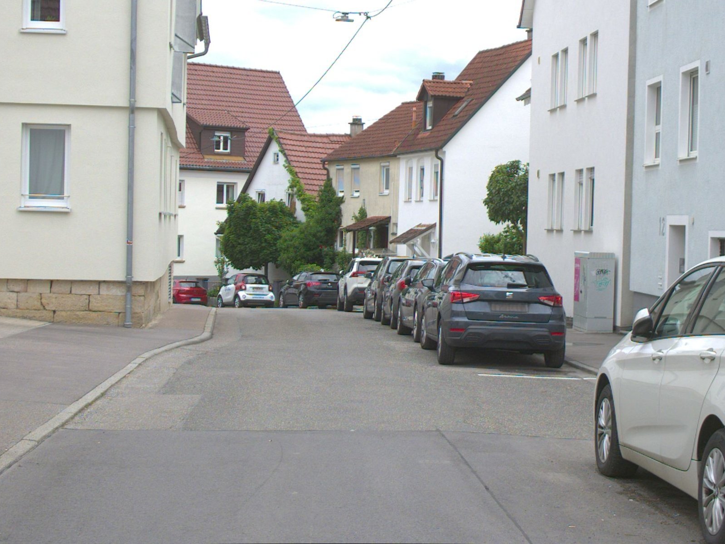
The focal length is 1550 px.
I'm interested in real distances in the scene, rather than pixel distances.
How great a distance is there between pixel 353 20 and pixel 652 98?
40.0ft

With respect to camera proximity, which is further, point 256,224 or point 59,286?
point 256,224

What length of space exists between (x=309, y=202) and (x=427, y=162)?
45.0ft

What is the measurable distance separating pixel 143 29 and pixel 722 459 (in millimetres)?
19985

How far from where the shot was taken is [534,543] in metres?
8.17

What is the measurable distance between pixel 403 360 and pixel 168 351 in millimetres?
3357

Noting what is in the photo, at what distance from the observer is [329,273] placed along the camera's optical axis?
186ft

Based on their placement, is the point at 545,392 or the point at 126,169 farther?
the point at 126,169

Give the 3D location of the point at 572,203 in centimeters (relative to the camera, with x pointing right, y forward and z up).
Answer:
(477, 3538, 155)

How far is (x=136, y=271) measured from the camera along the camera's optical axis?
26748 millimetres

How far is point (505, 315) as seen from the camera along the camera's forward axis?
20.7m

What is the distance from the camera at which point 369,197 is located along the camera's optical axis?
66448 mm

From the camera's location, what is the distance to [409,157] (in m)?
62.8

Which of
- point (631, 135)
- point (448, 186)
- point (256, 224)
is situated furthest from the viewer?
point (256, 224)

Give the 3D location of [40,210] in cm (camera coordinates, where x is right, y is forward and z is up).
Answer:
(-551, 2644, 105)

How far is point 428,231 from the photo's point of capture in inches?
2285

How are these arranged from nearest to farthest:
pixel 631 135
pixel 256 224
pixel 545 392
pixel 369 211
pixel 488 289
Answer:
pixel 545 392
pixel 488 289
pixel 631 135
pixel 369 211
pixel 256 224

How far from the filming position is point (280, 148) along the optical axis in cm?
7488

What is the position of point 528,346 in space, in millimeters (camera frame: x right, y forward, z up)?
(2208, 20699, -983)

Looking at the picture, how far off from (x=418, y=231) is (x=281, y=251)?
35.5ft

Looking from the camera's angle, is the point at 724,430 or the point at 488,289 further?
the point at 488,289

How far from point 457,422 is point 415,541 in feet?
18.0

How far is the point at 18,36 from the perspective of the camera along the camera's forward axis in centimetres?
2635
